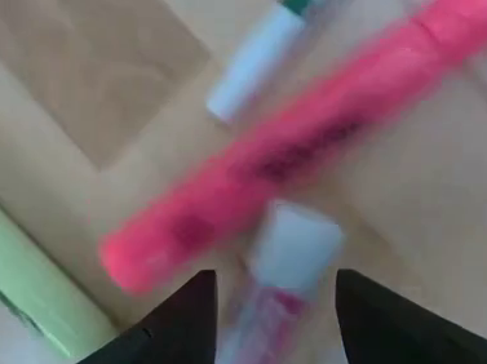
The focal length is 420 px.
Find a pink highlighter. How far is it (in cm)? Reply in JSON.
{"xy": [324, 125], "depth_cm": 9.3}
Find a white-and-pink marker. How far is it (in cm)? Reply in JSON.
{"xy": [268, 306], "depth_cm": 10.2}
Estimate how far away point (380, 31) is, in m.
0.101
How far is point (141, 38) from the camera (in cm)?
11.2
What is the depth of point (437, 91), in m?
0.101
